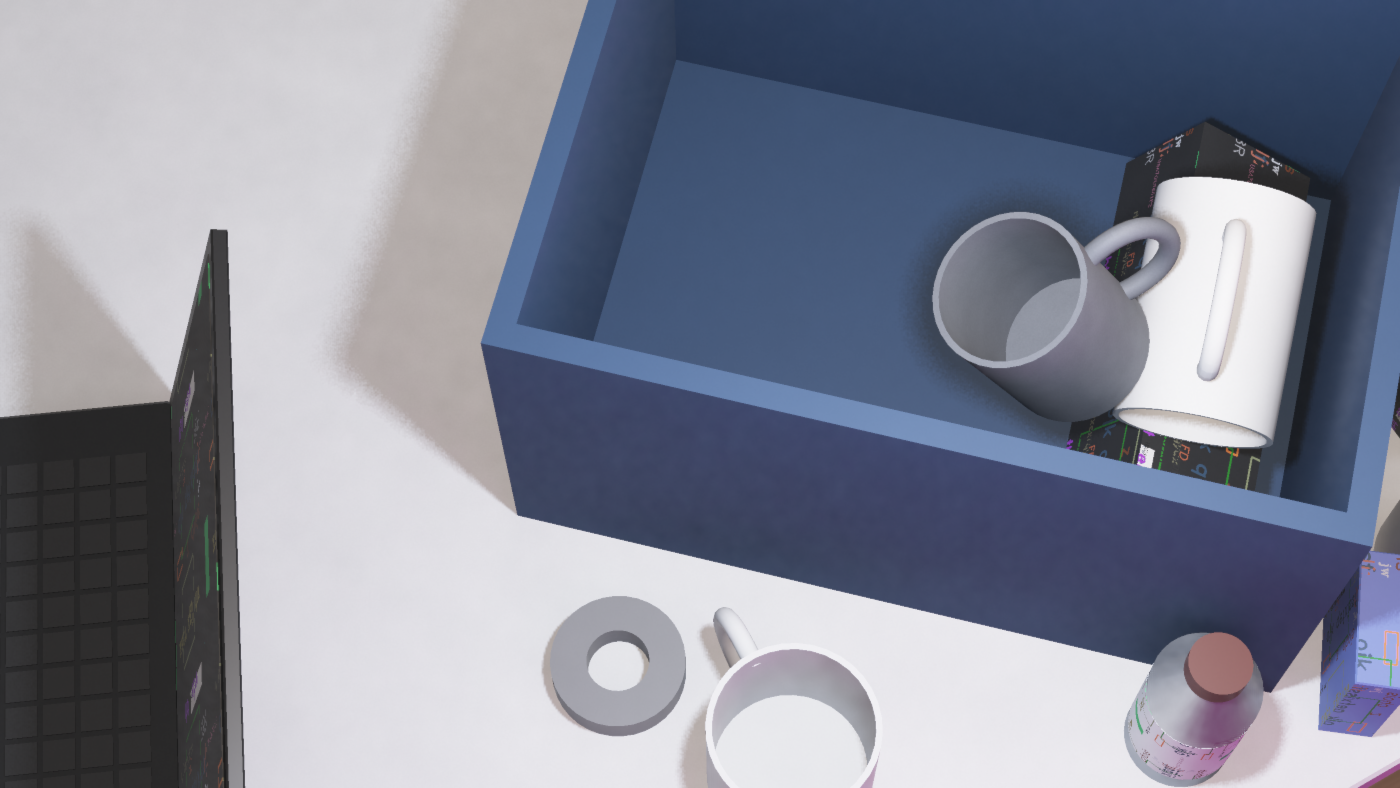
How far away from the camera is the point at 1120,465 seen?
110.5 centimetres

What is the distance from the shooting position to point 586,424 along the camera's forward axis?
1188 mm

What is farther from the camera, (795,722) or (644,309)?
(644,309)

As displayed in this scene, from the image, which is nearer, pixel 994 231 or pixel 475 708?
pixel 994 231

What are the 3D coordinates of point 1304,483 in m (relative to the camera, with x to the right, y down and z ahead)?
(0.298, 0.044, 1.247)

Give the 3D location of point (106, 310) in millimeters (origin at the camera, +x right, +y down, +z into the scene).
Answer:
(-324, -46, 1382)

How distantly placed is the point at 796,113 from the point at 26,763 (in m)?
0.544

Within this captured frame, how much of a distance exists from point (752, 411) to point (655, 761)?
9.49 inches

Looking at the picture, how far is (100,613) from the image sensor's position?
129.9cm

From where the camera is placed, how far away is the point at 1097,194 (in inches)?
55.17

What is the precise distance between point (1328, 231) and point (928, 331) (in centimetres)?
22.6

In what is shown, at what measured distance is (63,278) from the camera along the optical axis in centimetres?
139.0

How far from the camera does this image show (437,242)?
1.396 metres

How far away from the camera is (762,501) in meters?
1.223

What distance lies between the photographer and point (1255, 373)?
1180mm

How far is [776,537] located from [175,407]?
1.052ft
